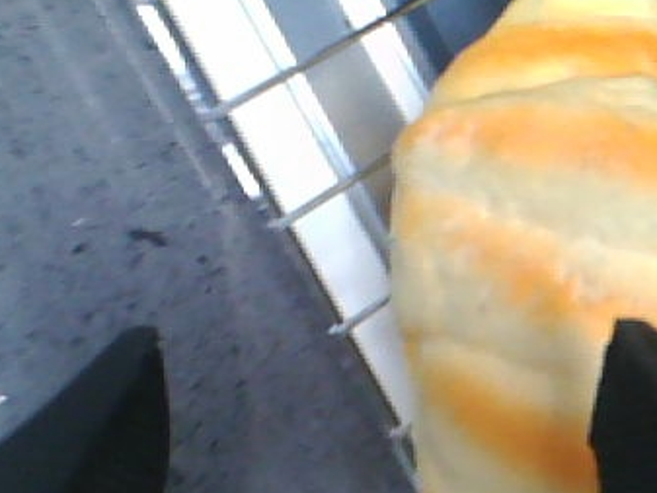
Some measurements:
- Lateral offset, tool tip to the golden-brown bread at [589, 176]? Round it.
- 3 cm to the right.
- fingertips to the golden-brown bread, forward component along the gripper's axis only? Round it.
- 5 cm.
